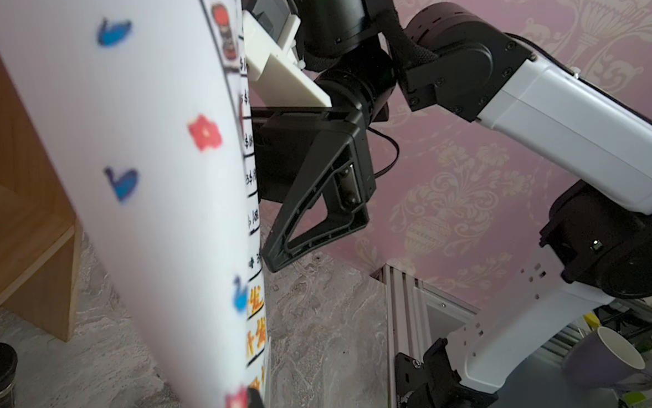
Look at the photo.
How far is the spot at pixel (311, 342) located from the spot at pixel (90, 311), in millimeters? ~358 millimeters
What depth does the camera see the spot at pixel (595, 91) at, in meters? ~0.343 meters
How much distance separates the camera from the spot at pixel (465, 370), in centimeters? ~53.1 centimeters
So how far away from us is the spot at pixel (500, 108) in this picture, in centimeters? ~32.5 centimeters
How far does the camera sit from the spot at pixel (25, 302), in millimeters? ~412 millimeters
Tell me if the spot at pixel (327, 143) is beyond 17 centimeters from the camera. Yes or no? yes
